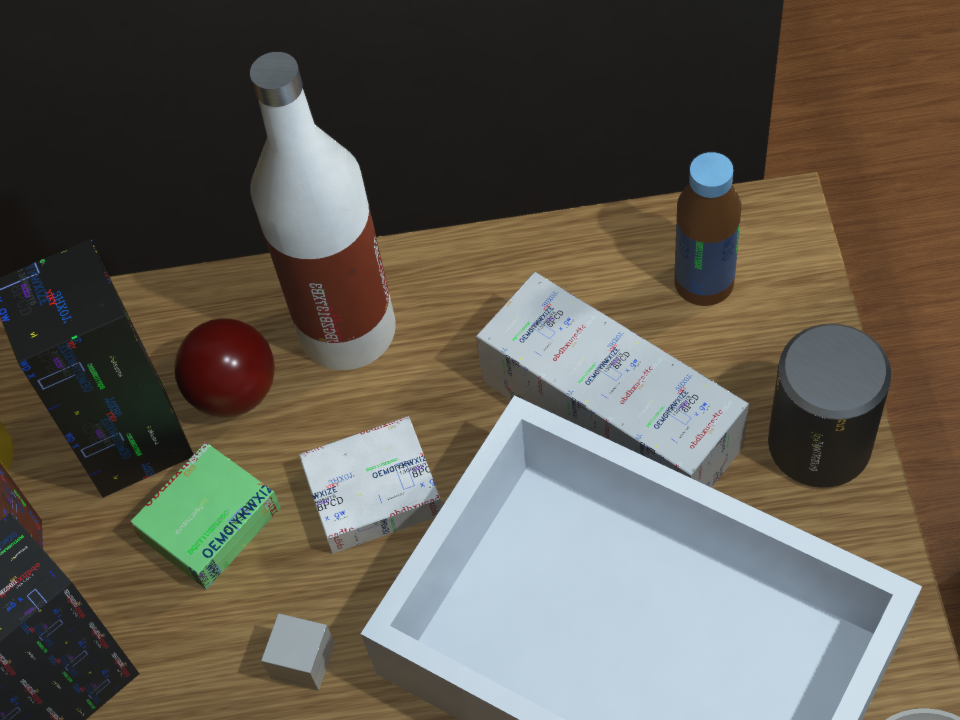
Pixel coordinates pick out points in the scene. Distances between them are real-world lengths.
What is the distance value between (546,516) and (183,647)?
27.1cm

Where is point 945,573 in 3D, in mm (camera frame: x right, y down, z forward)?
(591, 271, 2079)

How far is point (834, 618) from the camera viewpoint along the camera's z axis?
1.114m

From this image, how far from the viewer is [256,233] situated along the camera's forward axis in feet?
5.176

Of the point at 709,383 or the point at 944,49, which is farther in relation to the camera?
the point at 944,49

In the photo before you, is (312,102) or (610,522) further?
(312,102)

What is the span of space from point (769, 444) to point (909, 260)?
1.232 metres

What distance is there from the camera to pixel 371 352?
1.241 m

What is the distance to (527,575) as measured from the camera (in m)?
1.148

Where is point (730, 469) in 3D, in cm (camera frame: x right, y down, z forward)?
(18.0, 7.9, 118.1)

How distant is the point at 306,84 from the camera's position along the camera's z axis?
4.614 feet

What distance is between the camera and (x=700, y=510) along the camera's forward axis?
1.095m

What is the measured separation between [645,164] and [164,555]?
63.5 centimetres

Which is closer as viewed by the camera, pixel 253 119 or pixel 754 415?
pixel 754 415

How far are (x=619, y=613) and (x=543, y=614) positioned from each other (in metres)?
0.052

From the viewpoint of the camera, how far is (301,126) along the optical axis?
1042 millimetres

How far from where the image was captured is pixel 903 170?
240.5 cm
